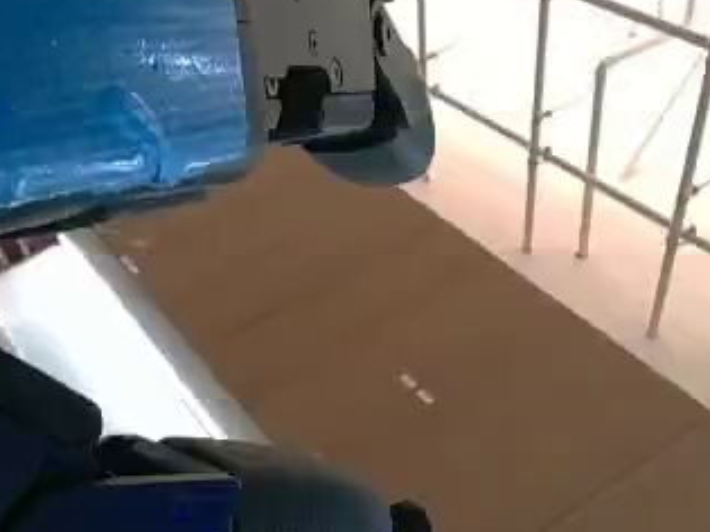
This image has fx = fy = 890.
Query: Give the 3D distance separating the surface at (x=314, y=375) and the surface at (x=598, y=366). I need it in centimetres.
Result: Approximately 74.3 centimetres.
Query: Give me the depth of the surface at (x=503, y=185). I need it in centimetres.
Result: Approximately 339.9 centimetres.
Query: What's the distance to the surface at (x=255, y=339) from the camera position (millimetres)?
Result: Approximately 2516 millimetres.
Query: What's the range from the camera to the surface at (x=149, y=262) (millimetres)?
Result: Approximately 2780 millimetres.
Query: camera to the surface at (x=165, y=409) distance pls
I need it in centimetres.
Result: Approximately 253.9 centimetres.
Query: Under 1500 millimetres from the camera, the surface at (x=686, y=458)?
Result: No.
